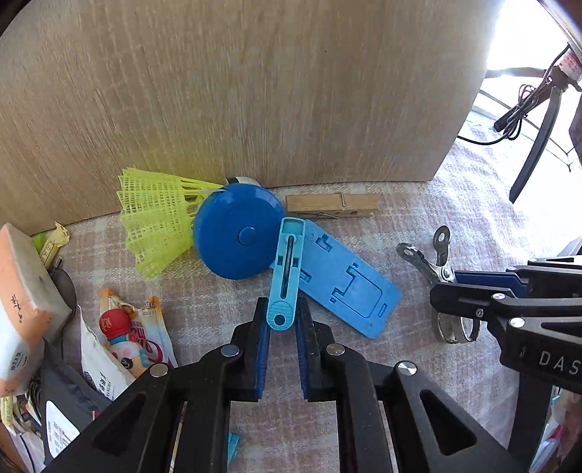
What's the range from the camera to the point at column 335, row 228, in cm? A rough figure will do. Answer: Its depth is about 14 cm.
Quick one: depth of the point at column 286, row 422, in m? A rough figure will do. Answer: Depth: 0.10 m.
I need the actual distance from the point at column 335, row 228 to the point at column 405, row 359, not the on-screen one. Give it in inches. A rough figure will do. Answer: 4 in
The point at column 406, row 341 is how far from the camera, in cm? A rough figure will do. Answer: About 12 cm from the camera.
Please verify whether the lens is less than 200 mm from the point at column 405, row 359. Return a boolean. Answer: true
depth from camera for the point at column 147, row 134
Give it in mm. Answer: 90 mm or so.
